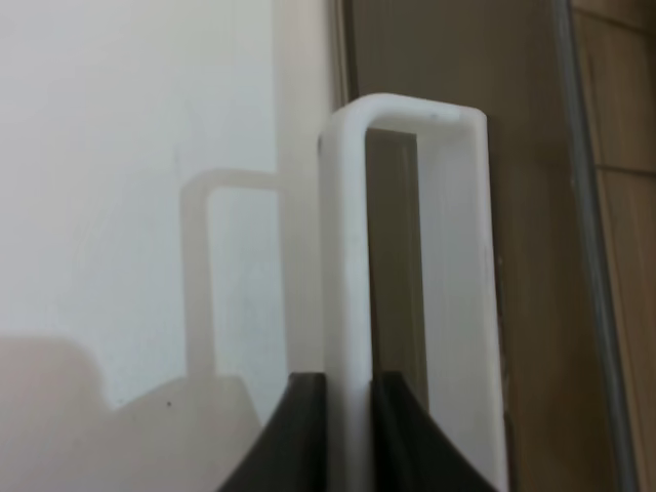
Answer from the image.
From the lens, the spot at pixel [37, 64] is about 6.7 inches away.
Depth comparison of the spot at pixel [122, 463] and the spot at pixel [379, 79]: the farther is the spot at pixel [379, 79].
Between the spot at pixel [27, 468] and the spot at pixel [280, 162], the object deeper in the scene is the spot at pixel [280, 162].
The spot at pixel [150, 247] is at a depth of 7.1 inches.
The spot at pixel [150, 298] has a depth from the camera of 7.0 inches.
